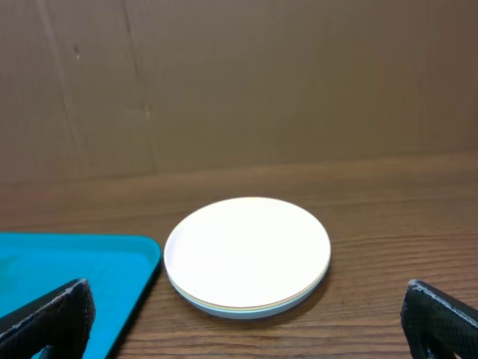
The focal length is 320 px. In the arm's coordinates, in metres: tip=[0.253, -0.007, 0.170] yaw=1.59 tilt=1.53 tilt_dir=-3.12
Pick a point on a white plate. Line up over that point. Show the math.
White plate: at (247, 248)
Spot straight below the gripper: below the picture
Offset right in the picture ≈ -0.014 m
Offset up in the picture ≈ 0.240 m
Picture right, in the arm's axes = (cos(yaw), sin(yaw)) = (cos(1.59), sin(1.59)) = (-0.019, 1.000)
Picture up, in the arm's axes = (-sin(yaw), cos(yaw)) = (-1.000, -0.019)
Move = offset right × picture right + offset up × picture up = -0.014 × (-0.019, 1.000) + 0.240 × (-1.000, -0.019) = (-0.240, -0.019) m
New position = tip + move = (0.253, -0.007) + (-0.240, -0.019) = (0.013, -0.026) m
Length of the move = √((-0.240)² + (-0.019)²) = 0.241 m
Already lined up (within 0.02 m)? 0.241 ≥ 0.02, so no
